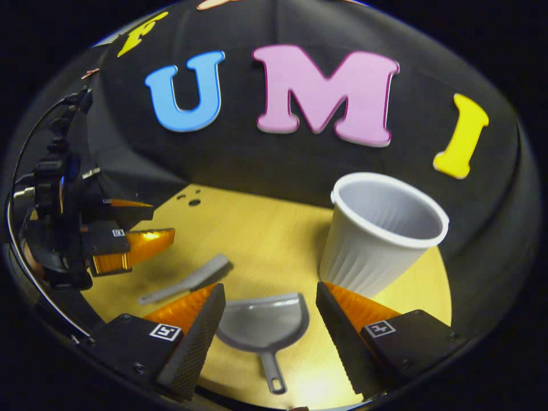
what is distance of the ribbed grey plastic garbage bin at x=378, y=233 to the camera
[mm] 210 mm
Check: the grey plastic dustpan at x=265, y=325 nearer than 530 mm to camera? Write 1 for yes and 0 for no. 1
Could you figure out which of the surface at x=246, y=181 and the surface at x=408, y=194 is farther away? the surface at x=246, y=181
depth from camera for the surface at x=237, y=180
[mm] 646 mm
